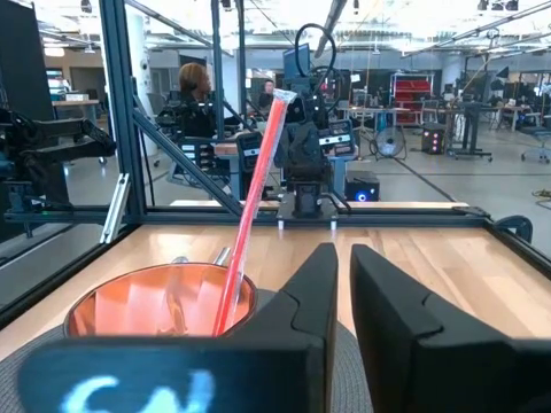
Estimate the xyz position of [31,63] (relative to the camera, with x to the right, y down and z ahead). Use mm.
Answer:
(-1767, -1042, 2835)

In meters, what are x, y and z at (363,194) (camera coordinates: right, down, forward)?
(0.660, -0.091, 2.737)

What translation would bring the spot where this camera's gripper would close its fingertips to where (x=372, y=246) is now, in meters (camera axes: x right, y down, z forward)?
(0.158, 0.054, 0.558)

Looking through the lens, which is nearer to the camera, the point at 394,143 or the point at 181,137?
the point at 181,137

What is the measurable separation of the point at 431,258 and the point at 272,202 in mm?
410

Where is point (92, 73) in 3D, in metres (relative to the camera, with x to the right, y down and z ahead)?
(-2.190, -1.598, 4.634)

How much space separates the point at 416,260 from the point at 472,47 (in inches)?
194.79

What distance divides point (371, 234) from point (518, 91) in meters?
5.047

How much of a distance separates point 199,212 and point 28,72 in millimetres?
2715

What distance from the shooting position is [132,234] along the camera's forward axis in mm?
750

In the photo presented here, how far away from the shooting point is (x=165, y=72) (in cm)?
429.2

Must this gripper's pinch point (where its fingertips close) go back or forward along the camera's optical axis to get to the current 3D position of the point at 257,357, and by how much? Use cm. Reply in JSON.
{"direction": "back", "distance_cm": 7.4}

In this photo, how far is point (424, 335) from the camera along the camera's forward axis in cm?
5.6

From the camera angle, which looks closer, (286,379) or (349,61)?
(286,379)

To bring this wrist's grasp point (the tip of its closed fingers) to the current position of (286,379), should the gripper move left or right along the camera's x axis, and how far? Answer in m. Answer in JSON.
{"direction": "left", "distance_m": 0.019}

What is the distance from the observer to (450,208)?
2.686 feet

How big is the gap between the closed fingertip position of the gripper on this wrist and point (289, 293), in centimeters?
3.9

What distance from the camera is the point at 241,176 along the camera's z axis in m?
2.089

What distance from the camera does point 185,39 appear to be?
4210mm

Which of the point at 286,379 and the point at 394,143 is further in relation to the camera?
the point at 394,143

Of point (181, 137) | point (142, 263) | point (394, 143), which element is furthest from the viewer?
point (394, 143)

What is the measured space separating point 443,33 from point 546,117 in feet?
5.614

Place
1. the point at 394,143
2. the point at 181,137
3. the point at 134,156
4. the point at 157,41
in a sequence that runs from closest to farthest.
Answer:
the point at 134,156, the point at 181,137, the point at 157,41, the point at 394,143

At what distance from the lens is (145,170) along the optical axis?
0.861 metres

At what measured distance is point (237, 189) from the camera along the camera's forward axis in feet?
6.930

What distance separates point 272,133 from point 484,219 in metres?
0.690

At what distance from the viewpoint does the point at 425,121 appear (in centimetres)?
469.2
